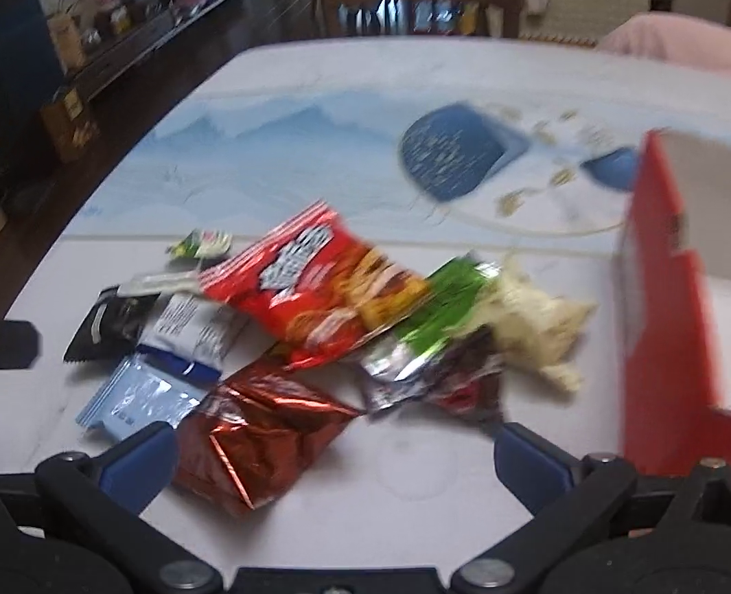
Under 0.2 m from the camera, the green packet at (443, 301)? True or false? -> false
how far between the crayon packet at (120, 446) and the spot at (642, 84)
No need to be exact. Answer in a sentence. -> I can't tell, because I don't see any crayon packet.
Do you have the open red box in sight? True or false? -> true
